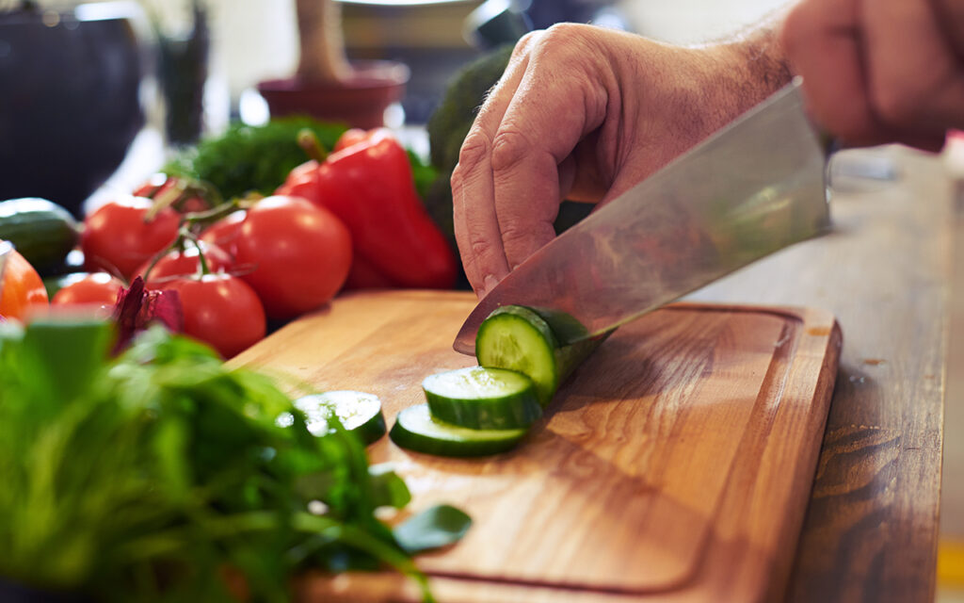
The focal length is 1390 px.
At its longest, the cucumber @ 448,435 measures roughly 5.1 centimeters.
Edge to edge, the red tomato @ 294,254 spans 6.2 centimeters.
A grasp on the chef's knife requires a jaw opening of about 4.9 centimeters.
